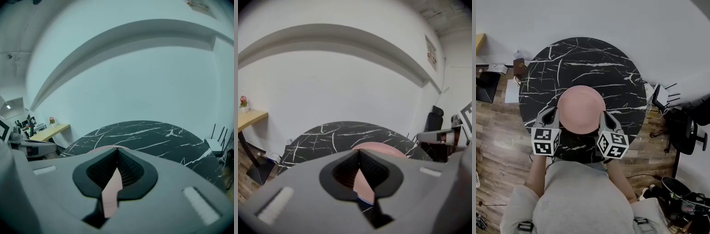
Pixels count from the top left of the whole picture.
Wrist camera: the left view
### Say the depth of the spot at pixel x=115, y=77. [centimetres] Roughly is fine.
54 centimetres.

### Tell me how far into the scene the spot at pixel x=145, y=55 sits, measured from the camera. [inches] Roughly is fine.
16 inches.

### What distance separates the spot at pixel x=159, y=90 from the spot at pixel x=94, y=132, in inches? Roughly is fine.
25 inches.

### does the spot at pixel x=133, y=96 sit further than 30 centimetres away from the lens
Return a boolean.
True

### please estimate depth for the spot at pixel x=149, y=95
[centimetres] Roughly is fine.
51 centimetres.

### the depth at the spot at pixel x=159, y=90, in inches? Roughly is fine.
18 inches.

